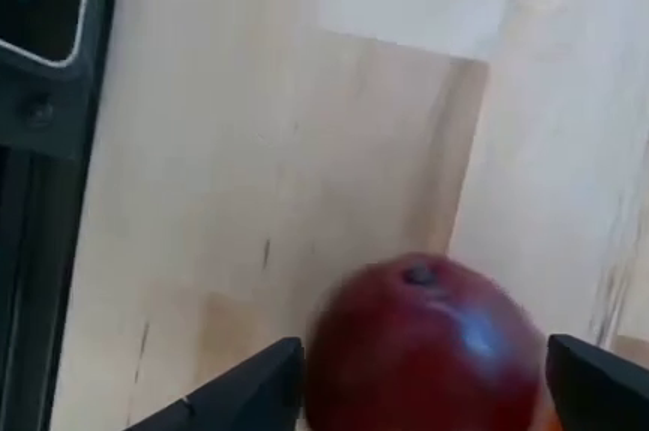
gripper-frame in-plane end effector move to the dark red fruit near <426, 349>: left by 0.4 centimeters; up by 1.3 centimeters
